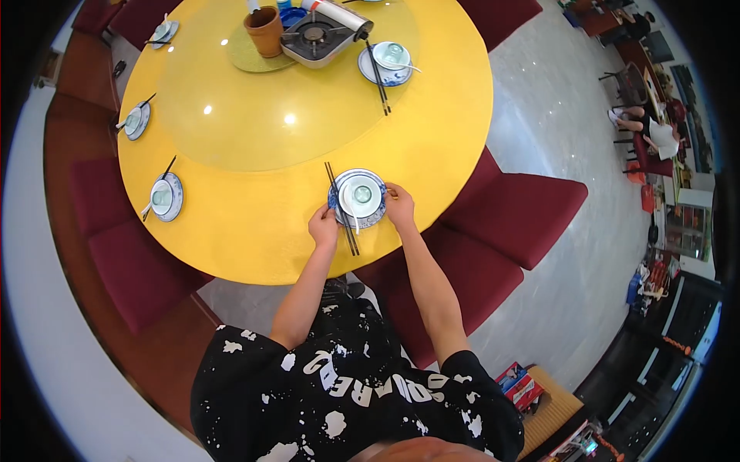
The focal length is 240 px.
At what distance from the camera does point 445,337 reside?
14.59 inches

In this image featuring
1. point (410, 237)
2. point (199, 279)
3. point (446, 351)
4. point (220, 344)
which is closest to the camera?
point (220, 344)

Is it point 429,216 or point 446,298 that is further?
point 429,216

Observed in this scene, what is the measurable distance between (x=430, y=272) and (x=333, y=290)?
326 millimetres

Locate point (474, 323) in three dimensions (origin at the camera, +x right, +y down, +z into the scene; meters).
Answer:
(0.285, 0.254, 0.559)

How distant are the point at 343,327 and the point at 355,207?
11.99 inches

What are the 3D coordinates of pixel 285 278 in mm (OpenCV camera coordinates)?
(-237, 143, 650)

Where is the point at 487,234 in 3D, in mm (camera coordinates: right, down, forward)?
(417, 23, 757)

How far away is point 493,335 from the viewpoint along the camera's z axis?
1659 millimetres

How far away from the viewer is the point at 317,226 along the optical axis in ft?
1.86

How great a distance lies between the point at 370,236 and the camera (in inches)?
26.87

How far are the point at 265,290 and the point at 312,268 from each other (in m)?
1.10

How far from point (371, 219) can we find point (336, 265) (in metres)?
0.17

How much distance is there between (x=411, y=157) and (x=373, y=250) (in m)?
0.29

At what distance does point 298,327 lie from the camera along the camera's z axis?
0.43 m

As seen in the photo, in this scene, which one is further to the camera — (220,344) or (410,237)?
(410,237)

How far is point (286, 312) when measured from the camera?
1.427ft

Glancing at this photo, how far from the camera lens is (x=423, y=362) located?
22.68 inches

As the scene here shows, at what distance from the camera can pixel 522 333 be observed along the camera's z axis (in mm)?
1758

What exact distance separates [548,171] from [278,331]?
7.091ft

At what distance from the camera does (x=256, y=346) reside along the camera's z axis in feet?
0.92

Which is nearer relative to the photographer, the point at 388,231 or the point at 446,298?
the point at 446,298

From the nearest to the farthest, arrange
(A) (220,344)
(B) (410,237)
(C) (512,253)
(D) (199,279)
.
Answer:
1. (A) (220,344)
2. (B) (410,237)
3. (C) (512,253)
4. (D) (199,279)
